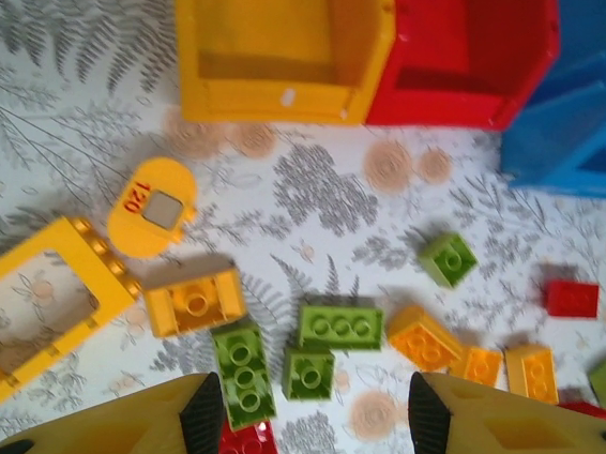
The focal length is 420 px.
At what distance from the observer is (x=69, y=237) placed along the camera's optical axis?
9.27 inches

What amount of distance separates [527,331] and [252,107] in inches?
11.88

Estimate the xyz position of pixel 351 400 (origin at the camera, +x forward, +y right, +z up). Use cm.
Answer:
(31.6, 3.7, -13.4)

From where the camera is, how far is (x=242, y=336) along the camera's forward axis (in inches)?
10.88

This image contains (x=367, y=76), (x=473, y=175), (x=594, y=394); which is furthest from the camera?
(x=594, y=394)

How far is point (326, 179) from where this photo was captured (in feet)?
1.02

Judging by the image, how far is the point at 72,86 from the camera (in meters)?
0.27

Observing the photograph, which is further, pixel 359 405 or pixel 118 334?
pixel 359 405

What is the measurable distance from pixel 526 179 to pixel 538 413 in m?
0.28

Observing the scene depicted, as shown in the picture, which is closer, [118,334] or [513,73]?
[118,334]

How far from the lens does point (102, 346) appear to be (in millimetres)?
268

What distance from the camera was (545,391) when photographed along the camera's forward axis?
1.115ft

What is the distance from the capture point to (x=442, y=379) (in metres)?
0.08

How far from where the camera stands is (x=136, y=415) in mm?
70

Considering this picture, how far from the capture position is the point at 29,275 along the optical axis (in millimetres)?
258

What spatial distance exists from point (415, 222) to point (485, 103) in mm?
100

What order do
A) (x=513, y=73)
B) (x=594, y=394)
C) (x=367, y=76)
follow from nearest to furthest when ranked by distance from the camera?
(x=367, y=76)
(x=513, y=73)
(x=594, y=394)

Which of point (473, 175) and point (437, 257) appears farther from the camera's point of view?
point (473, 175)

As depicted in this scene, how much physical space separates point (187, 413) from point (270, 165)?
0.794 feet

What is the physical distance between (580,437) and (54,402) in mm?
293

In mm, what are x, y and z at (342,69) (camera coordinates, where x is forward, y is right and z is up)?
(291, 27, 109)

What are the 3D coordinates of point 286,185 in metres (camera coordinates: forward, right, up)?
(0.304, -0.012, 0.030)

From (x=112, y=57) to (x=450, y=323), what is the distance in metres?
0.32
